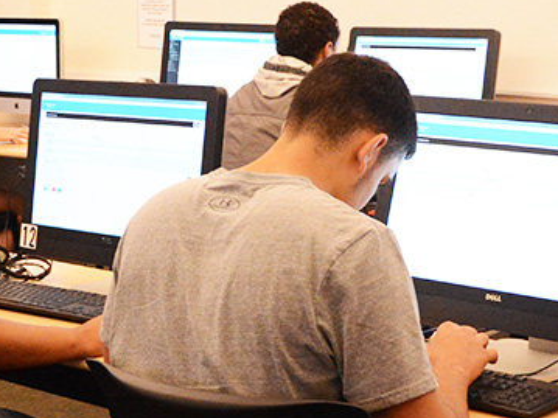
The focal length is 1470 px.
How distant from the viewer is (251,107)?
388cm

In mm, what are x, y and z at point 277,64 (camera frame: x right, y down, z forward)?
(-5, -396, 4033)

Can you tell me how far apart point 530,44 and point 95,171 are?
241 centimetres

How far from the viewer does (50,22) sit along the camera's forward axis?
5560 millimetres

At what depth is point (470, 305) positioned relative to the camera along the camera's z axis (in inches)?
84.9

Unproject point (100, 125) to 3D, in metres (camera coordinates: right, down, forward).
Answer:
(-0.33, -0.15, 2.69)

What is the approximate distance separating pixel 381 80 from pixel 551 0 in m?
3.03

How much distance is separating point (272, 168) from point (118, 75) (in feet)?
13.9

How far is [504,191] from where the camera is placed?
2.12 metres

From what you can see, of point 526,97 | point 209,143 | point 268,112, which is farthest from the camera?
point 526,97

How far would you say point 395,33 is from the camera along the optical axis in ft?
15.2

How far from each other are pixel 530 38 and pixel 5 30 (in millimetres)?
2104

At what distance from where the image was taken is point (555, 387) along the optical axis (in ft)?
6.69

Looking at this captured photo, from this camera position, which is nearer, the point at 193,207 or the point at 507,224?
the point at 193,207

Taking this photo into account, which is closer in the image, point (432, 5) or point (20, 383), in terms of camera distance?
point (20, 383)

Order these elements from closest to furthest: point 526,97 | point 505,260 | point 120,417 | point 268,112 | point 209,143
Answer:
point 120,417 → point 505,260 → point 209,143 → point 268,112 → point 526,97

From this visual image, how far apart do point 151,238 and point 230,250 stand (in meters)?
0.14

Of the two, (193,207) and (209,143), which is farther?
(209,143)

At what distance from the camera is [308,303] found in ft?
5.25

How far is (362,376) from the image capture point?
5.28ft

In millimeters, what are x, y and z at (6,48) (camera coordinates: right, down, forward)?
(-1063, -625, 5719)

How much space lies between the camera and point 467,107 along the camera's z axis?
2172 mm

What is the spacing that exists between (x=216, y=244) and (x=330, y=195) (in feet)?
0.54
